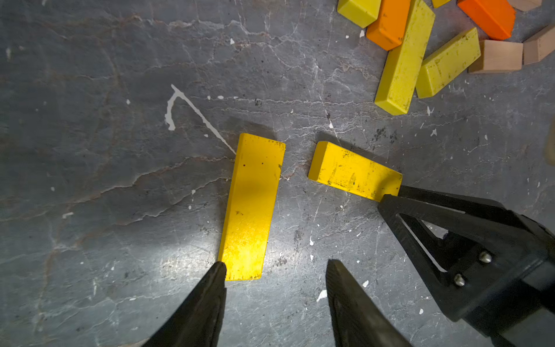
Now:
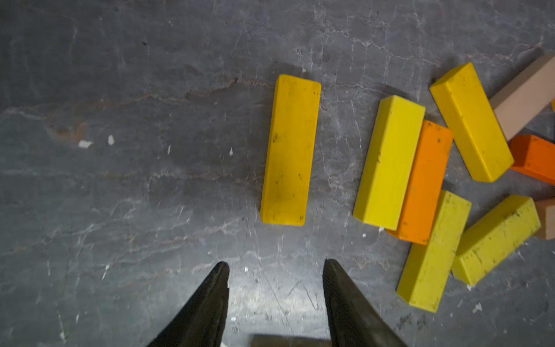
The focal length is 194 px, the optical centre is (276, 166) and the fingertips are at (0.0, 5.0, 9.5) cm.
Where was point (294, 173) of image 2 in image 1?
out of view
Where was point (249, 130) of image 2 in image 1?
out of view
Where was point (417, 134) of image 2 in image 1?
out of view
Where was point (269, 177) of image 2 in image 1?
out of view
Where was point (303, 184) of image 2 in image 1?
out of view
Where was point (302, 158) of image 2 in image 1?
out of view
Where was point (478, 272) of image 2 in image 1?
[438, 83]
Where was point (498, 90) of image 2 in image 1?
out of view
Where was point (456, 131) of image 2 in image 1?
out of view
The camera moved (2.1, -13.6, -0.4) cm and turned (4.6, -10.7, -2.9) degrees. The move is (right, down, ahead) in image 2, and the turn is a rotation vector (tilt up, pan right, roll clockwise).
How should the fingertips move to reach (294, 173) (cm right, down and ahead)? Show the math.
Match in image 1: out of view, so can't triangulate
Depth ≈ 12.8 cm
Right of the camera = (x - centre x) × depth / focal length = (294 - 276) × 12.8 / 194 = 1.2 cm
Down from the camera = (y - centre y) × depth / focal length = (173 - 166) × 12.8 / 194 = 0.5 cm
Offset = (right, down, depth) - fingertips = (1.2, 0.5, 12.8) - (0.0, 5.0, 9.5) = (1.2, -4.5, 3.3) cm
Would the fingertips close on that exact spot? no
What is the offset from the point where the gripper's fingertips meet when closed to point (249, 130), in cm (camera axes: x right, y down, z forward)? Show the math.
Match in image 1: out of view, so can't triangulate
Depth ≈ 13.6 cm
Right of the camera ≈ -1.9 cm
Down from the camera ≈ -2.3 cm
Offset = (right, down, depth) - fingertips = (-1.9, -2.3, 13.6) - (0.0, 5.0, 9.5) = (-1.9, -7.3, 4.1) cm
Would the fingertips close on that exact spot? no
